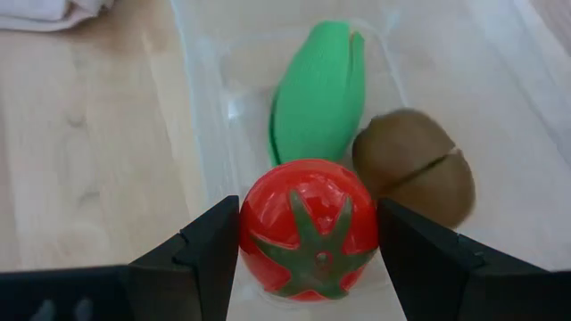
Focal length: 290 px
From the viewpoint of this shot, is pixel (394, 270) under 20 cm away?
Yes

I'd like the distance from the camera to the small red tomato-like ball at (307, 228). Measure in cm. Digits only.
9.5

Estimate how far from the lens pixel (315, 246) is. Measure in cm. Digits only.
9.6

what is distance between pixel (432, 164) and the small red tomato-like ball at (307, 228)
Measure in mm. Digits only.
70

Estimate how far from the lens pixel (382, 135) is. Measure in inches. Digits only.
5.2

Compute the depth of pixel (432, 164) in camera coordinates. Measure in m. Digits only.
0.129

